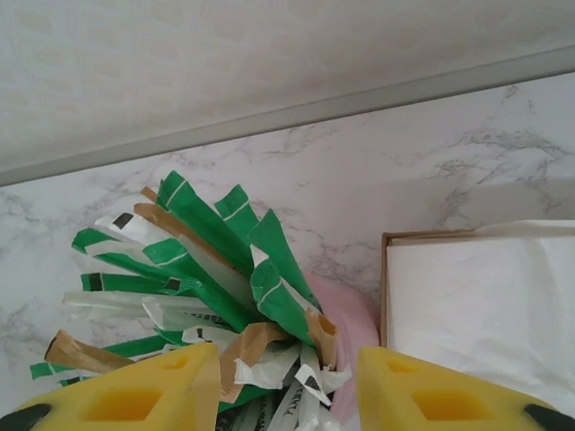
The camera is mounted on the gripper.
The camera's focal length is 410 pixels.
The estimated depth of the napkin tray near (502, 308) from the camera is 26.3 cm.
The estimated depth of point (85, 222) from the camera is 50.0 cm.
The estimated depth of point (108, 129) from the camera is 48.5 cm.
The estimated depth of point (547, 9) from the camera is 30.2 cm.
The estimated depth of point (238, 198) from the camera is 16.5 cm.
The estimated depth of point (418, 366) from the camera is 7.8 cm.
